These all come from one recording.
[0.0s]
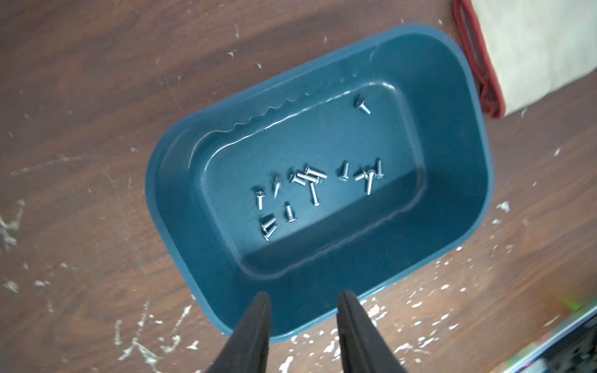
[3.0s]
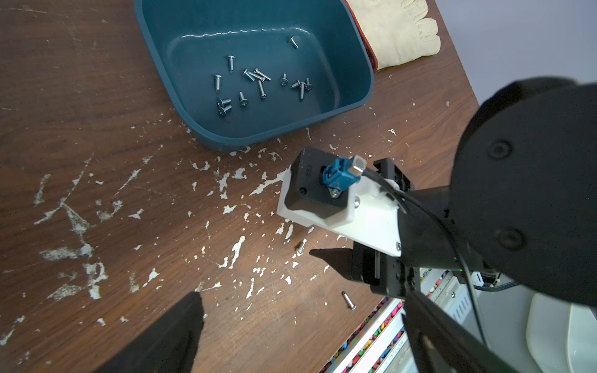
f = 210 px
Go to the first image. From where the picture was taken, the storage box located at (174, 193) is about 16 centimetres away.
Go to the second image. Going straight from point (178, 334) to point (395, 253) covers 12 centimetres.
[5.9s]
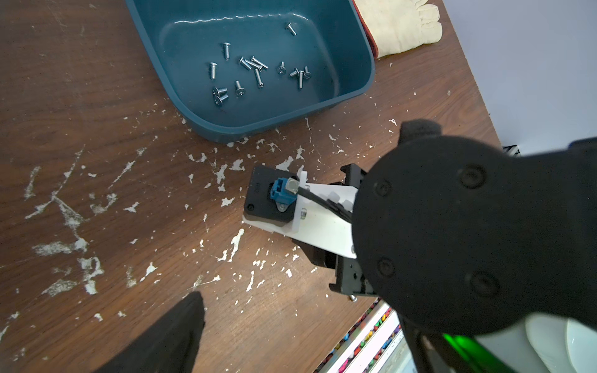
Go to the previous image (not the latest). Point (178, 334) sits 8 centimetres from the camera.
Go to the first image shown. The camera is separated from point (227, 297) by 17 centimetres.
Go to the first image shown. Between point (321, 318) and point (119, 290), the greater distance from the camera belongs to point (119, 290).
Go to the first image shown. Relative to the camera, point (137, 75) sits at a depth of 18 centimetres.
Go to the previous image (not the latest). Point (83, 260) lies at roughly 18 centimetres from the camera.
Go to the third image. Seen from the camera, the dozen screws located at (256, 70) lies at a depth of 26 centimetres.
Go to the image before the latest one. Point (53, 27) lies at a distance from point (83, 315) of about 25 centimetres.
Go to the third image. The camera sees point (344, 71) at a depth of 30 centimetres.
